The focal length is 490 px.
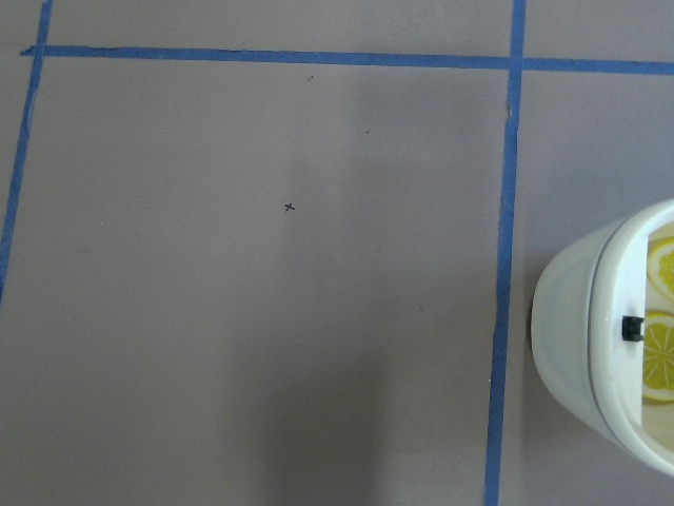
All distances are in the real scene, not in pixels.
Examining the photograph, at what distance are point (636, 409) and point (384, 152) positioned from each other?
0.793 ft

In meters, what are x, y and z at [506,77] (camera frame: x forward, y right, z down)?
(0.380, 0.131, -0.136)

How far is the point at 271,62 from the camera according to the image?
401 mm

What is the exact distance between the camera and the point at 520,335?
358mm

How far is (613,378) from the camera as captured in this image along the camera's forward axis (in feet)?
0.721

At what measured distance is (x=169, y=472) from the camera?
14.65 inches

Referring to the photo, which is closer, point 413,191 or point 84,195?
point 413,191

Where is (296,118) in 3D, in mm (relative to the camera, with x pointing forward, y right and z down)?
(393, -34, -107)

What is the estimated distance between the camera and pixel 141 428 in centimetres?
37.8

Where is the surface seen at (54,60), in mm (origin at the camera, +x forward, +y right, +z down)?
(421, -246, -165)

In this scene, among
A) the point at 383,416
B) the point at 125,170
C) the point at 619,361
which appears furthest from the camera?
the point at 125,170

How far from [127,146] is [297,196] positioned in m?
0.150

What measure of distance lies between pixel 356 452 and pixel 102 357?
0.213 meters

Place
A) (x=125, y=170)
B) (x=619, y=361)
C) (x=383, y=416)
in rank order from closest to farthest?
(x=619, y=361) → (x=383, y=416) → (x=125, y=170)

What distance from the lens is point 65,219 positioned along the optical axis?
403 millimetres

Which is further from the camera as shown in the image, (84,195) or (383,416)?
(84,195)

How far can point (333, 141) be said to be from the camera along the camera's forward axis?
1.274 feet

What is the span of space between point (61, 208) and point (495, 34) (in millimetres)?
380

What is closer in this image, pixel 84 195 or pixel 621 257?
pixel 621 257

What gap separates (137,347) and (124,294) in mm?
43

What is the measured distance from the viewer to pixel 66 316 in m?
0.394

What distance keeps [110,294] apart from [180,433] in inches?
4.88

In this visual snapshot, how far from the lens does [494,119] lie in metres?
0.378
